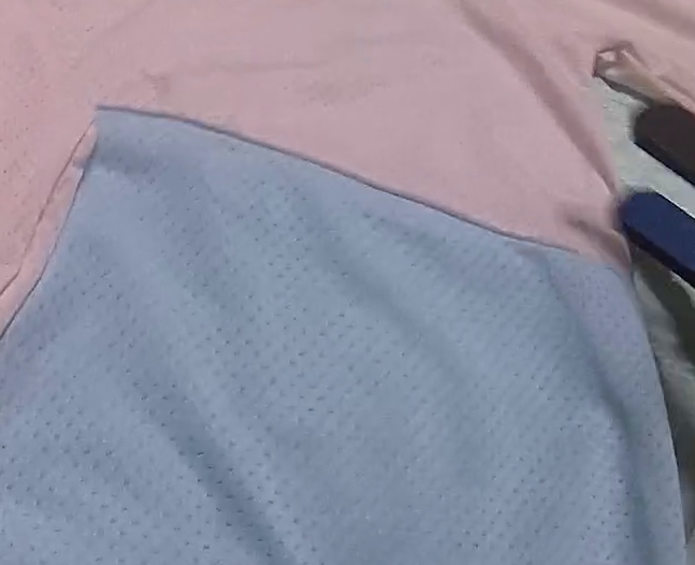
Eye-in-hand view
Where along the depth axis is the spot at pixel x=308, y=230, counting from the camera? Approx. 0.181 m
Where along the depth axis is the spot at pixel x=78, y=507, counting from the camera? Approx. 0.127 m
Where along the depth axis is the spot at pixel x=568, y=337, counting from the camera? Approx. 0.190 m
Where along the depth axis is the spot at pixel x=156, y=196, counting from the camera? Approx. 0.169 m
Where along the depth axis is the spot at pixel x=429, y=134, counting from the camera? Approx. 0.214 m
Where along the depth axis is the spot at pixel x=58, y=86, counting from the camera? Approx. 0.177 m
